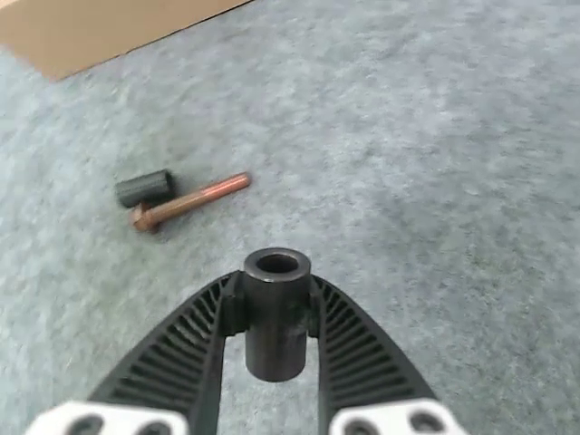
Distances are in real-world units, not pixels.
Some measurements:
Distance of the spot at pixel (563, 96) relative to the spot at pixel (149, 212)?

About 24.1 cm apart.

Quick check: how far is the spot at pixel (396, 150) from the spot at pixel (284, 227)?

Around 7.8 cm.

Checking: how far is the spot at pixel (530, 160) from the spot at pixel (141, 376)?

21.2 cm or so.

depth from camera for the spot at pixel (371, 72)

The camera is 25.4 cm from the spot at pixel (371, 72).

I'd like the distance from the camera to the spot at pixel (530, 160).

It's 21.6 cm away.

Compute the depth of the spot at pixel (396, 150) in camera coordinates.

23.5 cm.

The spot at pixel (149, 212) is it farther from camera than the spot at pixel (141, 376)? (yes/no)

Yes

